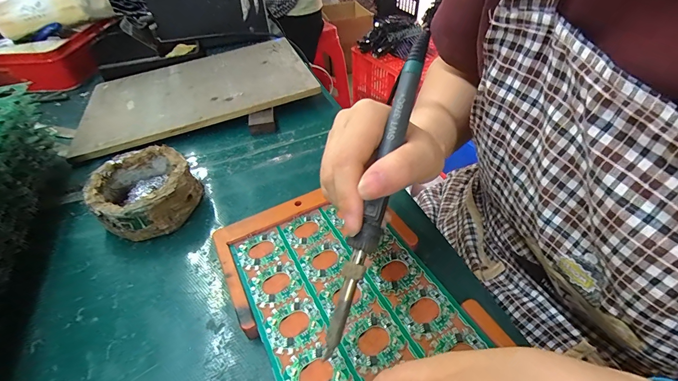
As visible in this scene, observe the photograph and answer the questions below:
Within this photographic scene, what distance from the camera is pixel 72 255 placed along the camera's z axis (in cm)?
27.2

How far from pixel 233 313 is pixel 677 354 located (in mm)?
254

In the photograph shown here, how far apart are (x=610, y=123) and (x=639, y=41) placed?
0.136 ft

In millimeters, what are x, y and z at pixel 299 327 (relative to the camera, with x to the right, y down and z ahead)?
(-25, 89, 210)

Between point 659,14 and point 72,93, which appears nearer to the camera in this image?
point 659,14

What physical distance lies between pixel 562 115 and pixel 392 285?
147mm

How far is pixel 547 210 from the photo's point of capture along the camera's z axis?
0.194 m

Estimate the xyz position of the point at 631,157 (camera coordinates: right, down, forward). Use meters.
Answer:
(0.132, -0.015, 0.146)

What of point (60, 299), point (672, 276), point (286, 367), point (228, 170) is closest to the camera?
point (672, 276)

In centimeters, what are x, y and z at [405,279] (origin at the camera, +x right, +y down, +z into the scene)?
(4.7, 6.3, 23.0)

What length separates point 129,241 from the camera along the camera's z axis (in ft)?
0.925

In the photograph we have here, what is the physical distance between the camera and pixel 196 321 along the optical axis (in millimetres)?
228

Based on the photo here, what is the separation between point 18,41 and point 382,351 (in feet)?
2.198

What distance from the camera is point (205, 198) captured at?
0.316 metres

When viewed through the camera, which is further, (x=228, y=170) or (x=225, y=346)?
(x=228, y=170)

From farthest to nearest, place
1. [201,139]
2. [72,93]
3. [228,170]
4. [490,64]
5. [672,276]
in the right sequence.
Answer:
1. [72,93]
2. [201,139]
3. [228,170]
4. [490,64]
5. [672,276]

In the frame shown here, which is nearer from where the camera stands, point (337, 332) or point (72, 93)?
point (337, 332)

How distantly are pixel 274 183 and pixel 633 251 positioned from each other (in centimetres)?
27.1

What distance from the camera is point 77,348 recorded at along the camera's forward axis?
0.716 ft

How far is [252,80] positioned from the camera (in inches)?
17.86

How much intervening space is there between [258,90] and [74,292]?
0.292m

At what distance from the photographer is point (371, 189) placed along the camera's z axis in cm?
17.3

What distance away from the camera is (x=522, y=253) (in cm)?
25.8
